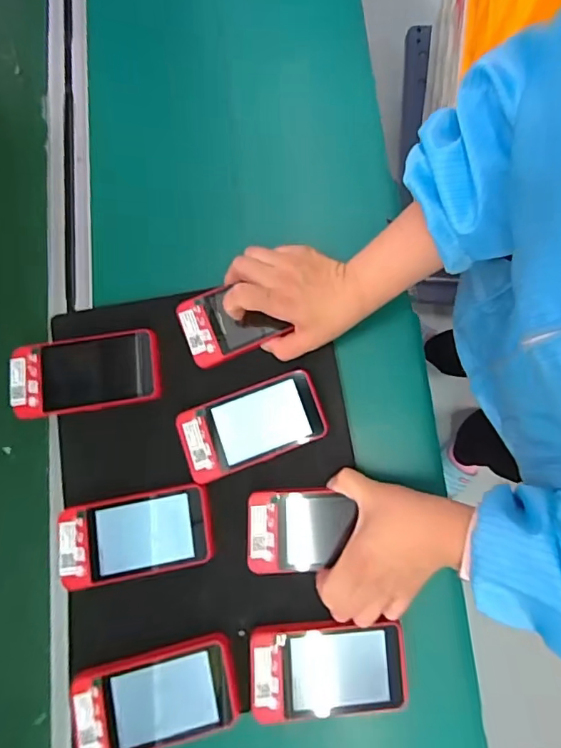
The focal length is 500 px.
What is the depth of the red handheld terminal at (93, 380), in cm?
43.7
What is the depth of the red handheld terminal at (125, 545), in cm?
41.0
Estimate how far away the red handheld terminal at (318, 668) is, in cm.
39.6
